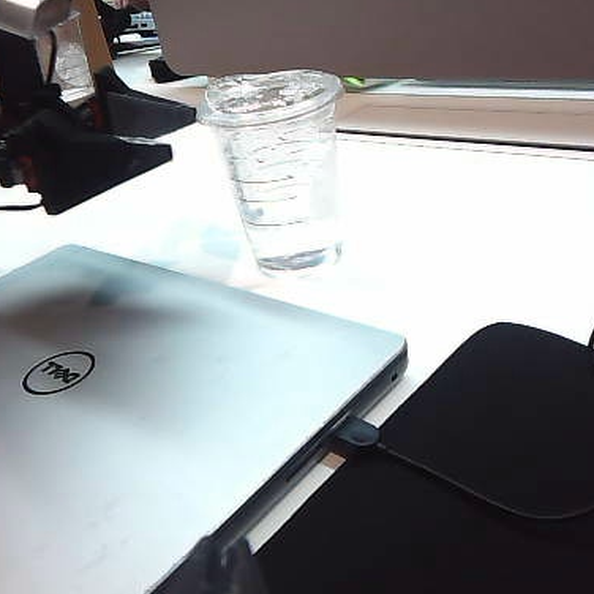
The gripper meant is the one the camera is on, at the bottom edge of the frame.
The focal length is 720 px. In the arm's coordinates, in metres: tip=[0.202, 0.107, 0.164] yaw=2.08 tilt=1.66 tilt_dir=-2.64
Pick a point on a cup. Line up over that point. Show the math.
Cup: at (272, 120)
Spot straight below the gripper: below the image
Gap right in the image: about -0.015 m
Gap up in the image: about 0.360 m
Image right, in the arm's axes = (cos(yaw), sin(yaw)) = (cos(2.08), sin(2.08)) = (-0.487, 0.873)
Image up, in the arm's axes = (-sin(yaw), cos(yaw)) = (-0.873, -0.487)
Move = gap right * image right + gap up * image up = -0.015 * (-0.487, 0.873) + 0.360 * (-0.873, -0.487) = (-0.307, -0.188) m
New position = tip + move = (0.202, 0.107) + (-0.307, -0.188) = (-0.105, -0.081) m
Distance to move = sqrt((-0.307)^2 + (-0.188)^2) = 0.360 m
Lined up before moving (within 0.02 m)? 0.360 >= 0.02, so no
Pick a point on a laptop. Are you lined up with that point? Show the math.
Laptop: at (97, 413)
Spot straight below the gripper: below the image
Gap right in the image: about -0.115 m
Gap up in the image: about 0.223 m
Image right, in the arm's axes = (cos(yaw), sin(yaw)) = (cos(2.08), sin(2.08)) = (-0.487, 0.873)
Image up, in the arm's axes = (-sin(yaw), cos(yaw)) = (-0.873, -0.487)
Move = gap right * image right + gap up * image up = -0.115 * (-0.487, 0.873) + 0.223 * (-0.873, -0.487) = (-0.139, -0.209) m
New position = tip + move = (0.202, 0.107) + (-0.139, -0.209) = (0.063, -0.102) m
Distance to move = sqrt((-0.139)^2 + (-0.209)^2) = 0.251 m
Lined up (within 0.02 m)? 0.251 >= 0.02, so no
